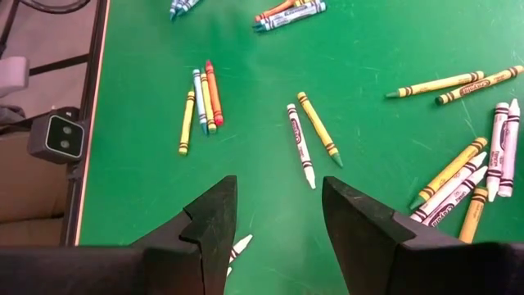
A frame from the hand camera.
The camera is 25.8 cm above the table.
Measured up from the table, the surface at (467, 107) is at 0.0 cm.
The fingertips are 15.0 cm off the table.
